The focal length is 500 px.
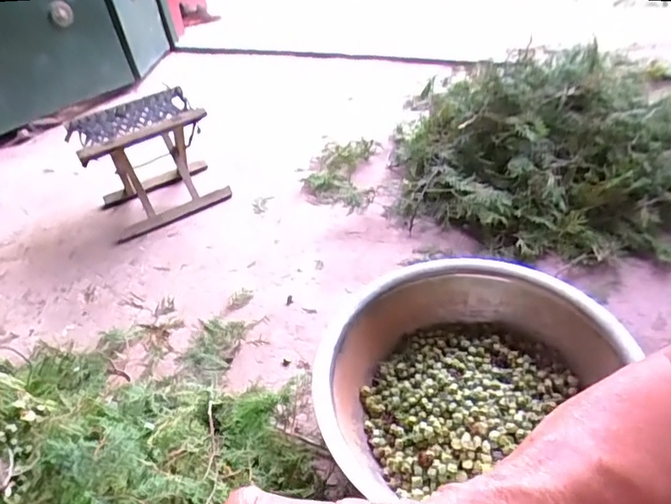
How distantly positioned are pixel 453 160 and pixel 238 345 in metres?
0.627

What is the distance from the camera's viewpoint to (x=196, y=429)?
75.6 centimetres

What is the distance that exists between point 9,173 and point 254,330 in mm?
1156

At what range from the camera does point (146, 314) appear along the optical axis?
1037 millimetres

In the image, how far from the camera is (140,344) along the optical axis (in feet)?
3.200

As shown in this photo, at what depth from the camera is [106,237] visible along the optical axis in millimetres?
1257

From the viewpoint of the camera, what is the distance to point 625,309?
92.5 centimetres

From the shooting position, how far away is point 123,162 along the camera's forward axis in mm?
1242

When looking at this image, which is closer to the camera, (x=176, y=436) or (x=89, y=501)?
(x=89, y=501)

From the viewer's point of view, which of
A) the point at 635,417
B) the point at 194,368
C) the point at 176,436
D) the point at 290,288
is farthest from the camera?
the point at 290,288

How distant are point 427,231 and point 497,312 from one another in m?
0.316

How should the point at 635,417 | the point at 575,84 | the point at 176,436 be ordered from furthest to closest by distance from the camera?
the point at 575,84 > the point at 176,436 > the point at 635,417

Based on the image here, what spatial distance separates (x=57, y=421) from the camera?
779 mm

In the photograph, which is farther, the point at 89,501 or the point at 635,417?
the point at 89,501

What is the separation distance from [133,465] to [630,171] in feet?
3.509

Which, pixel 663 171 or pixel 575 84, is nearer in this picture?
pixel 663 171

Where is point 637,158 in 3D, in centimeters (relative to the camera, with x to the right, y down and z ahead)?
(64.7, -20.1, 106.2)

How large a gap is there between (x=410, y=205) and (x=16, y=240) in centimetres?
102.6

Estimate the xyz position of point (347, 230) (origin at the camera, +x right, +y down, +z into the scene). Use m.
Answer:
(0.028, -0.050, 1.160)

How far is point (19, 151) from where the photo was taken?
168.3 cm

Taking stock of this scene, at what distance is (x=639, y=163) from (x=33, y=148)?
1.787 m

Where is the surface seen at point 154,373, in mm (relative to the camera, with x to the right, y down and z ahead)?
(-338, 227, 927)

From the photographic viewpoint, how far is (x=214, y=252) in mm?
1163
